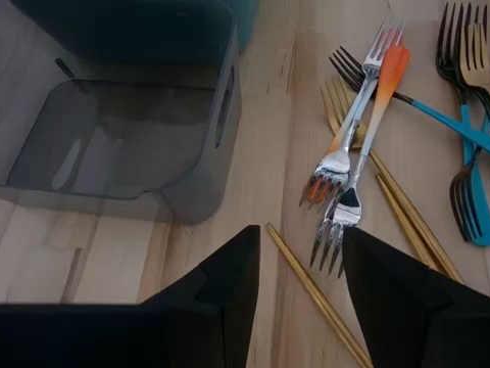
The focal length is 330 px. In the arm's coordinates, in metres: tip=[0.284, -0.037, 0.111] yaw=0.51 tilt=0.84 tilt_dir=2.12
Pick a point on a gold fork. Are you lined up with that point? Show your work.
Gold fork: at (477, 73)
Spot straight below the gripper: (302, 303)
Error right in the image: about 0.145 m
Error up in the image: about 0.165 m
Image right, in the arm's axes = (cos(yaw), sin(yaw)) = (cos(0.51), sin(0.51)) = (0.873, 0.488)
Image up, in the arm's axes = (-sin(yaw), cos(yaw)) = (-0.488, 0.873)
Move = error right * image right + error up * image up = 0.145 * (0.873, 0.488) + 0.165 * (-0.488, 0.873) = (0.046, 0.215) m
Target = tip + move = (0.284, -0.037) + (0.046, 0.215) = (0.330, 0.178) m
Length of the move = sqrt(0.046^2 + 0.215^2) = 0.220 m
Lined up (within 0.02 m)? 0.220 >= 0.02, so no
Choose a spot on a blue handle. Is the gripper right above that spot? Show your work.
Blue handle: at (484, 240)
Spot straight below the gripper: (302, 303)
Error right in the image: about 0.122 m
Error up in the image: about 0.036 m
Image right, in the arm's axes = (cos(yaw), sin(yaw)) = (cos(0.51), sin(0.51)) = (0.873, 0.488)
Image up, in the arm's axes = (-sin(yaw), cos(yaw)) = (-0.488, 0.873)
Move = error right * image right + error up * image up = 0.122 * (0.873, 0.488) + 0.036 * (-0.488, 0.873) = (0.089, 0.091) m
Target = tip + move = (0.284, -0.037) + (0.089, 0.091) = (0.373, 0.054) m
Length of the move = sqrt(0.089^2 + 0.091^2) = 0.127 m
Lined up (within 0.02 m)? 0.127 >= 0.02, so no
